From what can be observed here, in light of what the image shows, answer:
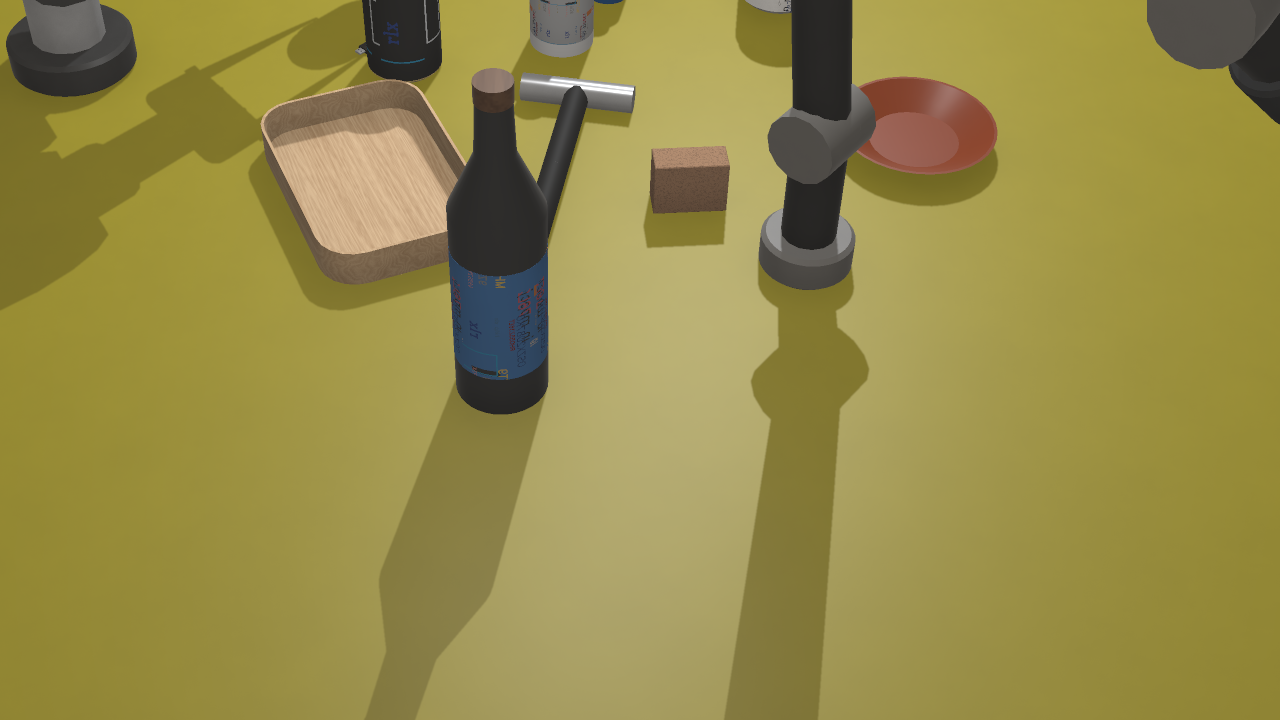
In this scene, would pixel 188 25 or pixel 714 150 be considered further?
pixel 188 25

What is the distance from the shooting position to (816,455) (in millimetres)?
1401

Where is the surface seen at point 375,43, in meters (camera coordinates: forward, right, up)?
(1.711, -0.257, 0.308)

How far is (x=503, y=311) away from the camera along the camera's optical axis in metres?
1.342

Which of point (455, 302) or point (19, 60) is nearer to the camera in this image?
point (455, 302)

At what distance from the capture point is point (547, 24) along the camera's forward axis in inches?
69.07

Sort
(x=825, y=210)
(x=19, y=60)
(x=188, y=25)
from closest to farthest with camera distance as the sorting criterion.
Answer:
(x=825, y=210)
(x=19, y=60)
(x=188, y=25)

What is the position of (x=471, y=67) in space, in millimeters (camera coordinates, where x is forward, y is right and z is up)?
(1761, -169, 293)

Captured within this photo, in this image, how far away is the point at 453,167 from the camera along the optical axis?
64.20 inches

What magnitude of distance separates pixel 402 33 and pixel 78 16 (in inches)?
12.09

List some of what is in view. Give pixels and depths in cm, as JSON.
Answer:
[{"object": "box", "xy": [689, 179], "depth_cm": 158.3}, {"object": "bottle", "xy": [498, 261], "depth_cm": 130.6}]

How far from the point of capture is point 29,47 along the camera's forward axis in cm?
170.1

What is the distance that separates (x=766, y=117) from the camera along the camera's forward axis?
171.8 cm

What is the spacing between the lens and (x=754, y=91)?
5.735ft

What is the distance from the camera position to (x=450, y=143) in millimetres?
1617

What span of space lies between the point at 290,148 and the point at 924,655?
0.778m

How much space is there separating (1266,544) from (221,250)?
906 mm

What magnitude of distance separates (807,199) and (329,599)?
1.718ft
